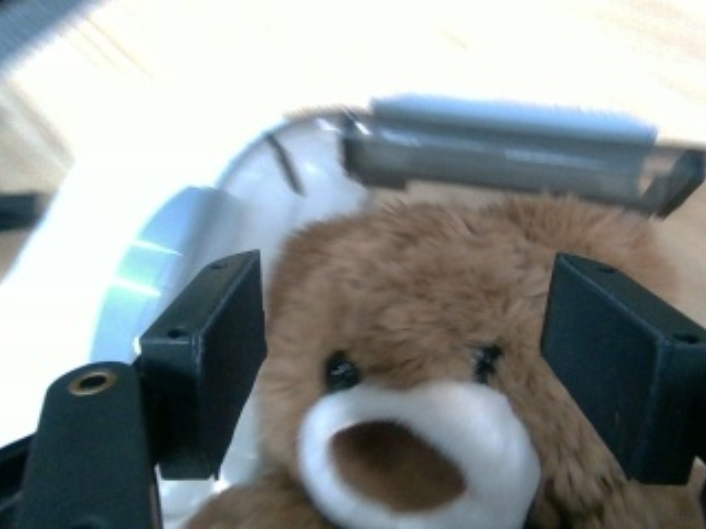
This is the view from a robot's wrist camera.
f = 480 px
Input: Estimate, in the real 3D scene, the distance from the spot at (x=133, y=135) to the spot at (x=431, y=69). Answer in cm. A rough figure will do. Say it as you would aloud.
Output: nineteen centimetres
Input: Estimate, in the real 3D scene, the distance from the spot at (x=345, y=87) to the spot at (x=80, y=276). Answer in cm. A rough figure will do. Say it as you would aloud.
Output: nineteen centimetres
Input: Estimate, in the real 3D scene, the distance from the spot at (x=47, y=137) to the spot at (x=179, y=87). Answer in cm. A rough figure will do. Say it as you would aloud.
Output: nine centimetres
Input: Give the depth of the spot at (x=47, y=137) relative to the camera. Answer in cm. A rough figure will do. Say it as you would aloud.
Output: thirty centimetres
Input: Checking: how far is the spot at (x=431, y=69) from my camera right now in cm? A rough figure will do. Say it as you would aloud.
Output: twenty-nine centimetres
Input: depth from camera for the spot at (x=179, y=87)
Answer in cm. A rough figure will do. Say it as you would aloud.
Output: thirty centimetres
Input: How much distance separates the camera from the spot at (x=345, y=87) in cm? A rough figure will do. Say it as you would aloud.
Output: twenty-nine centimetres
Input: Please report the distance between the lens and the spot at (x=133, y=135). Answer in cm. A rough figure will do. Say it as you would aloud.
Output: thirty centimetres
